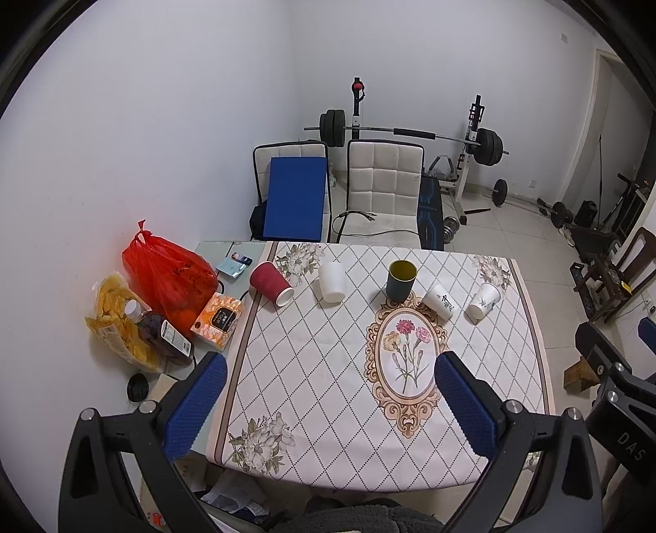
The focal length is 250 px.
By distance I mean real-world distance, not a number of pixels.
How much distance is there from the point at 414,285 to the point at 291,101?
1.788 meters

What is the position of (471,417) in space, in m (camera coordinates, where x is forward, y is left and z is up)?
(0.077, -0.056, -0.056)

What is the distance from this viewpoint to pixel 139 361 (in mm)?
472

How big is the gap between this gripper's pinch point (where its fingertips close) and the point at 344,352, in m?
0.498

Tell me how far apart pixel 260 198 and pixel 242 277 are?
0.812m

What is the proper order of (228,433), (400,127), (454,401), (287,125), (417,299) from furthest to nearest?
(400,127), (287,125), (417,299), (228,433), (454,401)

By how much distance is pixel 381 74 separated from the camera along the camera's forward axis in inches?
61.87

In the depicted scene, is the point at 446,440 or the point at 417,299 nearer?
the point at 446,440

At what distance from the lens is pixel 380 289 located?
0.713 meters

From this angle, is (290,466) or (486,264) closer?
(290,466)

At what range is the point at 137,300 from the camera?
0.490 metres

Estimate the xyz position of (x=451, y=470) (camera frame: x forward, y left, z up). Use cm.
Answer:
(38.7, -27.2, -43.2)

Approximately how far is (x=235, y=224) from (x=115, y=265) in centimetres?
73.2

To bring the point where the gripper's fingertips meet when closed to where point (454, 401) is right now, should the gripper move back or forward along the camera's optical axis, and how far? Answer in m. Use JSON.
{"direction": "back", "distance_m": 0.037}

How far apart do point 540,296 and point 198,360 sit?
2.239 m

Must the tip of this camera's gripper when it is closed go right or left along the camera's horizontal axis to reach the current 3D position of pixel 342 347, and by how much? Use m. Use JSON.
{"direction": "right", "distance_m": 0.034}

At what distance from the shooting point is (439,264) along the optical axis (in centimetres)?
76.2

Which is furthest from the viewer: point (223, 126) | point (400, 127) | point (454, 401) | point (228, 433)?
point (400, 127)

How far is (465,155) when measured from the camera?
6.028ft

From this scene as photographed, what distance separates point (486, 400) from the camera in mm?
74

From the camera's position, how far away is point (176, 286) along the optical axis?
59.4 cm

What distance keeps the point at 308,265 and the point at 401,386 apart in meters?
0.452

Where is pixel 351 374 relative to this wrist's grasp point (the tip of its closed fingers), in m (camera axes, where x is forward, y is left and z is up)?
(0.436, -0.051, -0.196)

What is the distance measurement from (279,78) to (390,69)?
93.5cm

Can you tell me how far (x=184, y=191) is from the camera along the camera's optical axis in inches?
29.94

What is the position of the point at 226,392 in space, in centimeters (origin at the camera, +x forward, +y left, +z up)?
(54.1, 25.7, -28.6)

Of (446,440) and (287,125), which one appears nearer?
(446,440)
